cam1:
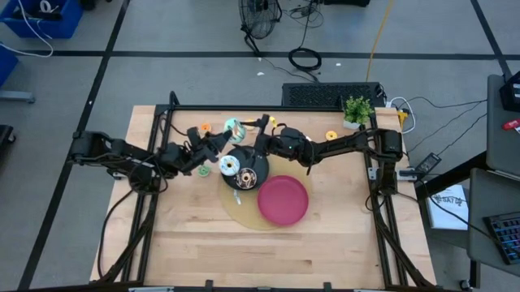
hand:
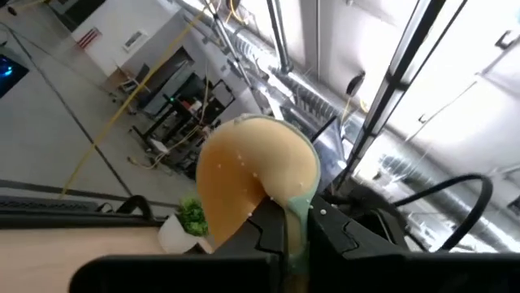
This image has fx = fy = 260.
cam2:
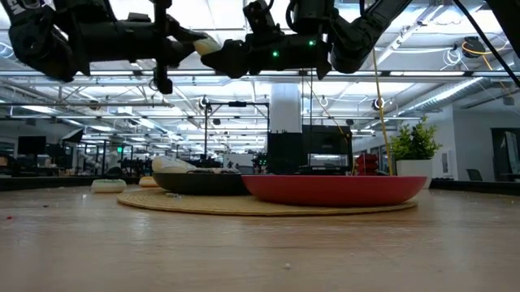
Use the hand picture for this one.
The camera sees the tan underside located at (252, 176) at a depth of 0.10 m.
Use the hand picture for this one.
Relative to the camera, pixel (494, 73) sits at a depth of 2.21 m.
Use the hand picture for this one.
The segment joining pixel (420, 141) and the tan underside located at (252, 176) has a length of 4.09 m.
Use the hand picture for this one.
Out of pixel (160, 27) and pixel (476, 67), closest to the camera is pixel (476, 67).
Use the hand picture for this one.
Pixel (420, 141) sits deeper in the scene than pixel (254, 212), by 3.49 m.
